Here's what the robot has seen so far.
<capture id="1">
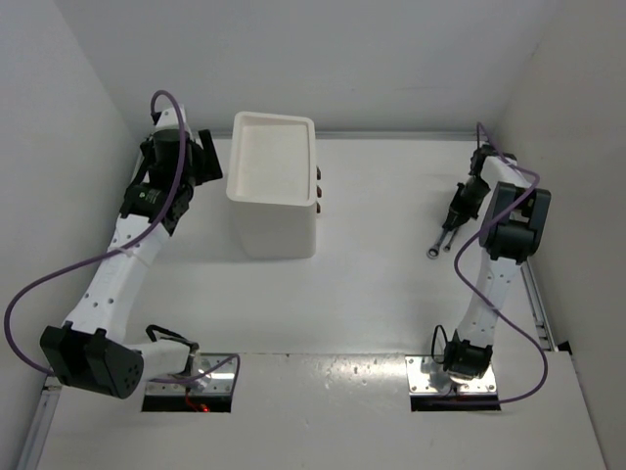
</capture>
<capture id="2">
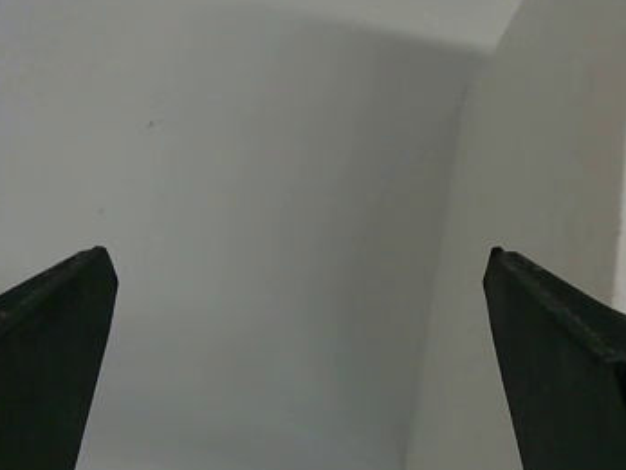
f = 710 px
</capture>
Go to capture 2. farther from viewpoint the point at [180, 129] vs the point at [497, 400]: The point at [180, 129].
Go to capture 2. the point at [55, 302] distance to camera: 4.8 inches.
